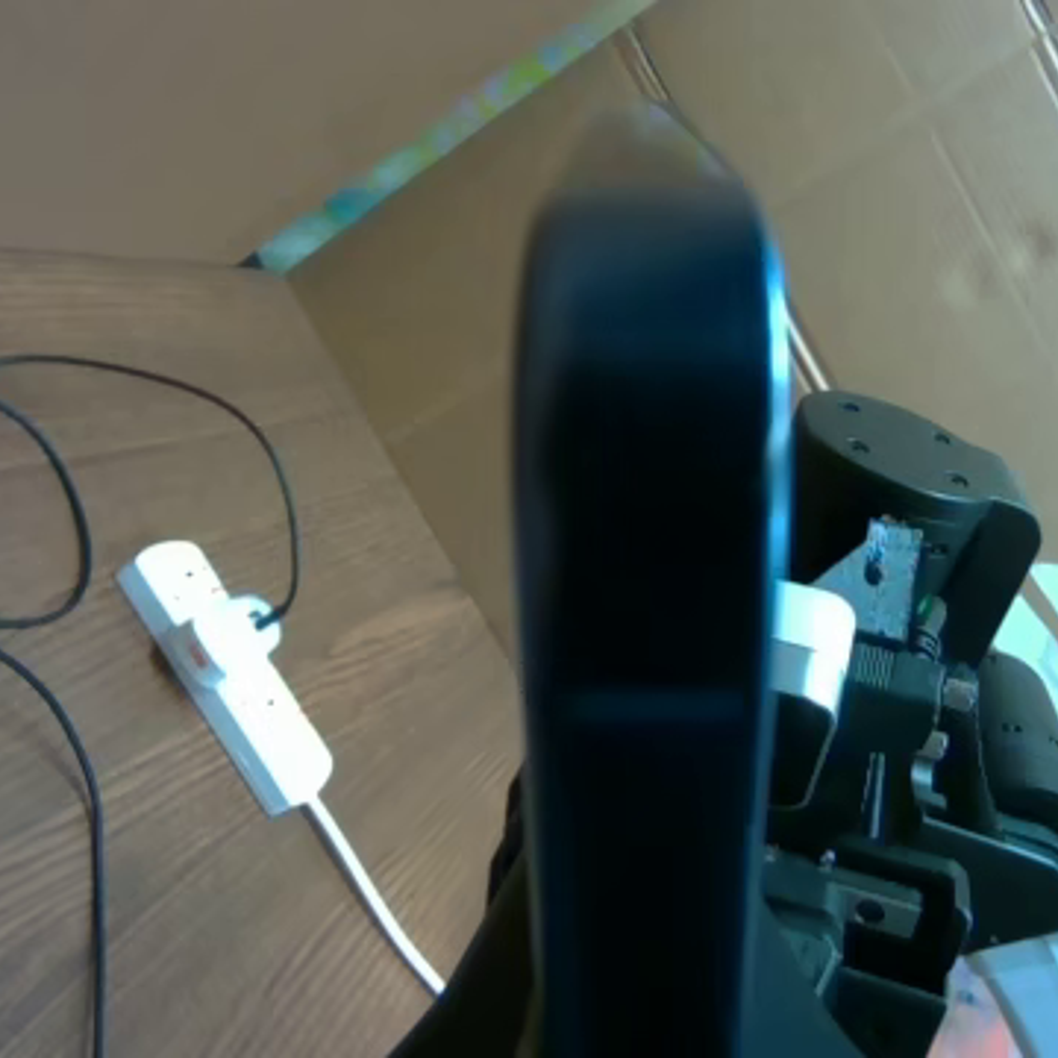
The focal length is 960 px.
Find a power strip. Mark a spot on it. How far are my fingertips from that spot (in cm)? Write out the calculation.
Where the fingertips would meet: at (642, 868), depth ≈ 9.5 cm
Power strip: at (201, 621), depth ≈ 63.6 cm
Ahead = object depth - fingertip depth = 63.6 - 9.5 = 54.1 cm
Right of the fingertips ≈ -30.0 cm
Down from the fingertips ≈ 2.7 cm
Total distance = sqrt(ahead^2 + right^2 + down^2) = sqrt(54.1^2 + (-30.0)^2 + 2.7^2) = 61.9 cm
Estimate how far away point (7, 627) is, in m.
0.569
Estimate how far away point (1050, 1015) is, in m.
0.323
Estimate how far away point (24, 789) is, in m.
0.533
